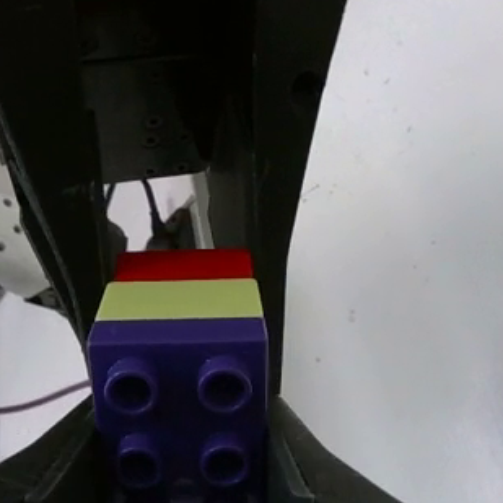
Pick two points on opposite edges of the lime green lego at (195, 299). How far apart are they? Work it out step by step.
Physical size ≈ 3.1 cm
Endpoints: (102, 301), (259, 298)
Size in pixels = √((259 − 102)² + (301 − 298)²) = 157 px
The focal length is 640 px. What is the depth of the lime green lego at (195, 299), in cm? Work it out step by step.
Distance from the camera = focal length × physical size / size in pixels = 640 × 3.1 / 157 = 12.6 cm
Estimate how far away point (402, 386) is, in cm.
38.8
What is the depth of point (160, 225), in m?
0.647
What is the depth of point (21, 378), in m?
0.909
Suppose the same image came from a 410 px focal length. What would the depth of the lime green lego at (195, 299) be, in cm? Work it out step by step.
Distance from the camera = focal length × physical size / size in pixels = 410 × 3.1 / 157 = 8.1 cm
